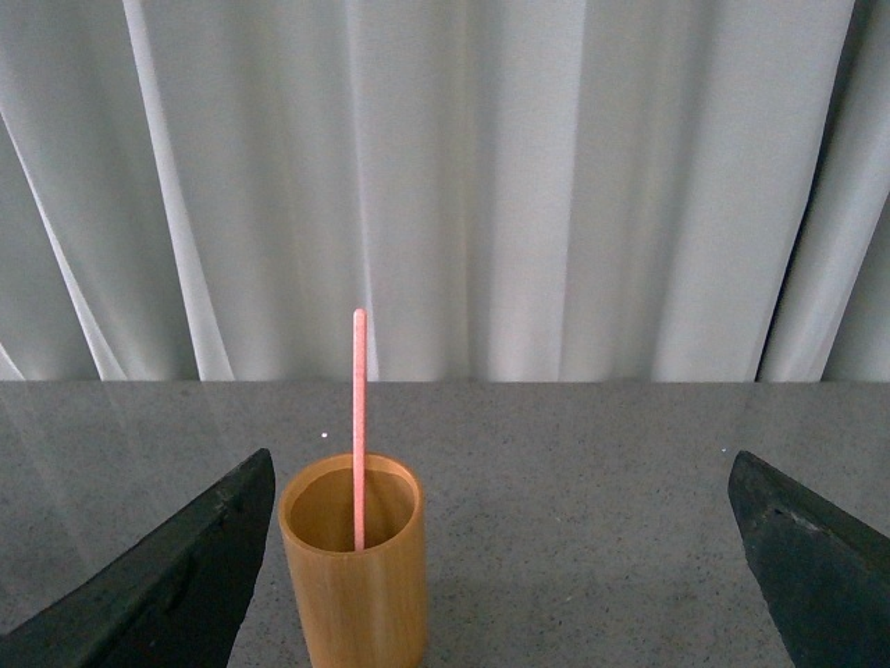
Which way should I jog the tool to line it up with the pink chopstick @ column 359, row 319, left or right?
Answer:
Left.
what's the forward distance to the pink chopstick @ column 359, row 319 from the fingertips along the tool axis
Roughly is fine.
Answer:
0.22 metres.
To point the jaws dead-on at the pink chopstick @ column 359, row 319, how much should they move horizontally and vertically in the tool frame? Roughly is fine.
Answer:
Left 0.06 metres; down 0.09 metres.
